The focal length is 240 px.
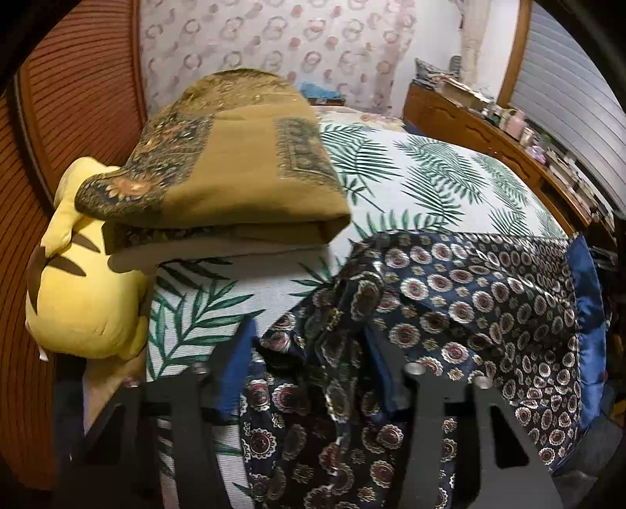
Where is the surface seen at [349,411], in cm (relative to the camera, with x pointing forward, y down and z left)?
(9.0, 6.5, -1.8)

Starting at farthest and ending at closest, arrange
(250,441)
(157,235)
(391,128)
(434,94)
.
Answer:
(434,94) > (391,128) > (157,235) > (250,441)

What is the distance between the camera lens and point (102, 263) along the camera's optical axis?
0.27 meters

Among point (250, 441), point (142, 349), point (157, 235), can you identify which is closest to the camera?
point (250, 441)

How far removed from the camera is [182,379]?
66 millimetres

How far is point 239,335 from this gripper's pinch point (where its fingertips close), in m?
0.04

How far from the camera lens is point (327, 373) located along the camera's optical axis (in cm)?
9.4

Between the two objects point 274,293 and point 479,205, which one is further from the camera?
point 479,205

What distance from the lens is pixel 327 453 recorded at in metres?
0.08

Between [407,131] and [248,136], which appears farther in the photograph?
[407,131]

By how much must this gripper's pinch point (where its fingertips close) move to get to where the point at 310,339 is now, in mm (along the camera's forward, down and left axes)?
(-26, -1, -2)

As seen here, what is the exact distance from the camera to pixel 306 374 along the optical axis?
0.323 feet

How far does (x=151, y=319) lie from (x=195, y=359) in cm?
3.8

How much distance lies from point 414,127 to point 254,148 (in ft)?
4.99

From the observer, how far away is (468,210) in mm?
225

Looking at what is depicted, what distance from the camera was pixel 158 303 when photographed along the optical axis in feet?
0.41

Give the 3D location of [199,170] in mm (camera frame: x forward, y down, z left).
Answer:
(130, -57, 66)

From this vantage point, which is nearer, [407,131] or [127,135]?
[127,135]

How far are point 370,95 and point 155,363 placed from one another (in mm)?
2270

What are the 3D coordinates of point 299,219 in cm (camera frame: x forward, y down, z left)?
(12.9, -2.3, 0.4)

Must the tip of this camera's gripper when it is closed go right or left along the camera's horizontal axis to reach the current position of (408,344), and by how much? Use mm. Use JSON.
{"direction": "right", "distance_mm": 55}

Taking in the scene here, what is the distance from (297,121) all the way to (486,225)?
0.23 metres

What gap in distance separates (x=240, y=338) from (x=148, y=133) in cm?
22.4

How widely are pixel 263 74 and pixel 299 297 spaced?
1.024ft

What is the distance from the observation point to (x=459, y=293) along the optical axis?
0.13m

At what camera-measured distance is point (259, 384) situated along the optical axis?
97mm

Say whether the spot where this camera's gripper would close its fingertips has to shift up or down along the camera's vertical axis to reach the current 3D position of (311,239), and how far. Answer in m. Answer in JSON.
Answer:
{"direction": "up", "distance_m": 0.049}
